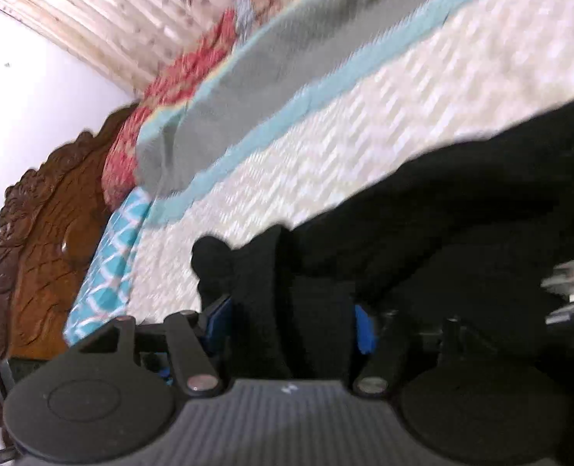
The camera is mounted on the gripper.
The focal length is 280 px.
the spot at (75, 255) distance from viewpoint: 0.876 m
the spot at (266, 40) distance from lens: 0.494 m
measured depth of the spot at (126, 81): 1.229 m
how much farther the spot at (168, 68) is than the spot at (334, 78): 0.627 m
